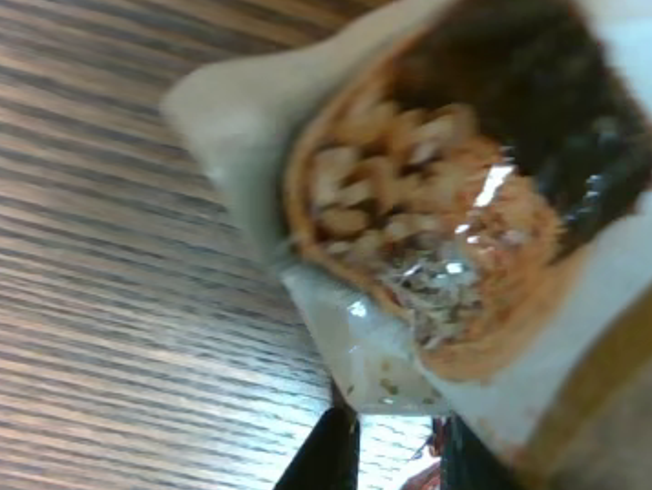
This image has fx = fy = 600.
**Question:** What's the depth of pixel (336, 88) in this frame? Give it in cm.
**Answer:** ~7.0 cm

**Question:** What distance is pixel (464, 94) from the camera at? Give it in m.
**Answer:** ~0.066 m

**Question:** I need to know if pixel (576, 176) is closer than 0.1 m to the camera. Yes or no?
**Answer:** yes

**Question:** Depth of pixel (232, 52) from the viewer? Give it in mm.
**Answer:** ~73 mm

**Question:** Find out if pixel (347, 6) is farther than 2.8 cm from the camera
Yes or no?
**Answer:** yes

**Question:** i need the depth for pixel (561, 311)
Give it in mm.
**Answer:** ~73 mm

